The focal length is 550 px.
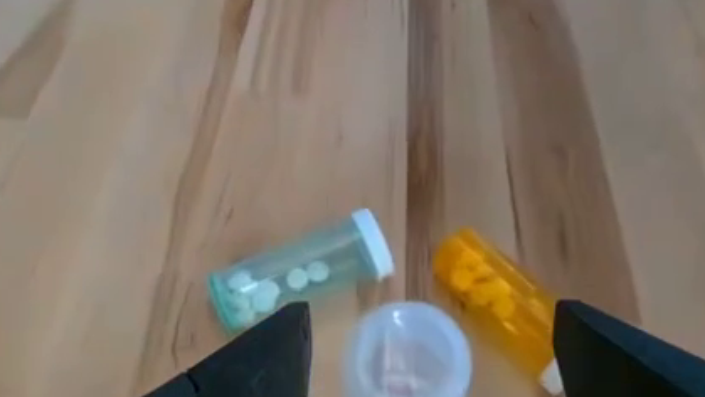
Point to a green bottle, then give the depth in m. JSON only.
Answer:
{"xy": [302, 283], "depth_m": 0.200}

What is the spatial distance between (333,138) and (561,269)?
0.114 m

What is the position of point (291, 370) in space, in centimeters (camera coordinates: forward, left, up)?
(8.9, 1.0, -2.8)

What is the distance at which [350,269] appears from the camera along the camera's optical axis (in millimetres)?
201

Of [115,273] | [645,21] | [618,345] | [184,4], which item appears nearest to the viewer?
[618,345]

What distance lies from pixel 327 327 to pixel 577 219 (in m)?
0.110

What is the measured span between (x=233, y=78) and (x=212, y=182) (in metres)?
0.066

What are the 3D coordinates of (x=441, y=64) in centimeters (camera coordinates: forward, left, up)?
(27.7, -4.6, 6.7)

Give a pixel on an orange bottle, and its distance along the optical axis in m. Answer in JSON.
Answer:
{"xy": [502, 300], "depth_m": 0.189}

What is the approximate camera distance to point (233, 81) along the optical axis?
0.277m

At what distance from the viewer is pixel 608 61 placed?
0.272 metres

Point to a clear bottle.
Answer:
(406, 367)

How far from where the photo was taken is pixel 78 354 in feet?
0.641

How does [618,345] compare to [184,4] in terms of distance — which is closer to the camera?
[618,345]

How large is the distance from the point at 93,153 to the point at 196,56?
74mm

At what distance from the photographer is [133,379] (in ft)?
0.619

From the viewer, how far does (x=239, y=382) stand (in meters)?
0.071

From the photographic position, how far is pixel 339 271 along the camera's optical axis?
0.661ft

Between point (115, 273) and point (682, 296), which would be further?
point (115, 273)

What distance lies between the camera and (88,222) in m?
0.230
